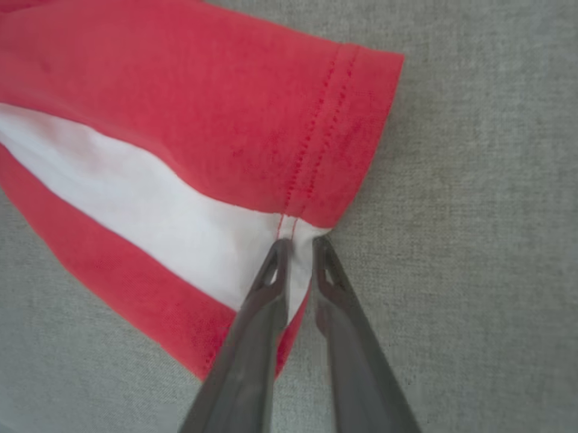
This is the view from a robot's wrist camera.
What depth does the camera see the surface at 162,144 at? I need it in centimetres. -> About 9.5 centimetres.
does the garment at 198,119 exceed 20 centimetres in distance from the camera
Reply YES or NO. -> NO.
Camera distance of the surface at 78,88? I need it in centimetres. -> Roughly 10.1 centimetres from the viewpoint.
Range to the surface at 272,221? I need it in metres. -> The depth is 0.094 metres.
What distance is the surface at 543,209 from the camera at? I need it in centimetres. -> The camera is 7.6 centimetres from the surface at 543,209.
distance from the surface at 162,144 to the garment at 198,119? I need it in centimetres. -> Somewhere around 1.5 centimetres.
